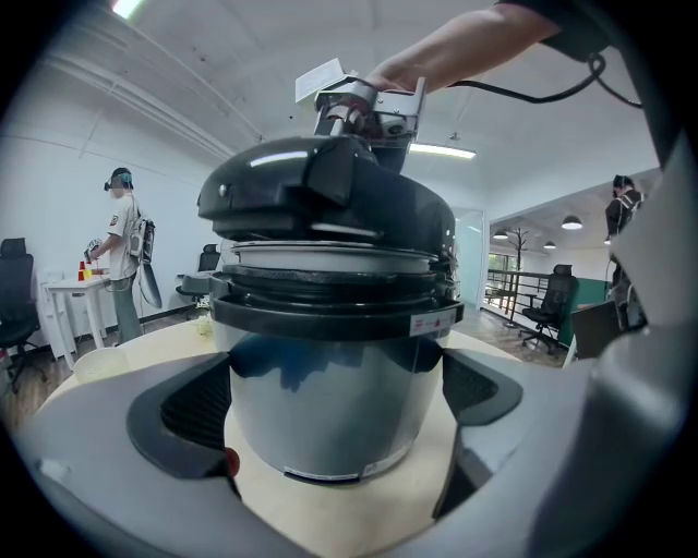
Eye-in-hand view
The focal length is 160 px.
From where this photo was taken, how far away is point (482, 279) in metres? Format: JSON
=> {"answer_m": 3.4}
Next: point (288, 134) or point (442, 149), which is closer to the camera? Format: JSON
=> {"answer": "point (442, 149)"}
Is it point (196, 247) or point (480, 213) that's farther from the camera? Format: JSON
=> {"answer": "point (480, 213)"}
what is distance of point (490, 226) to the camera
Report lengths in metres. Format: JSON
=> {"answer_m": 3.5}
depth of point (450, 205)
Report lengths in metres. Format: JSON
=> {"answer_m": 3.4}
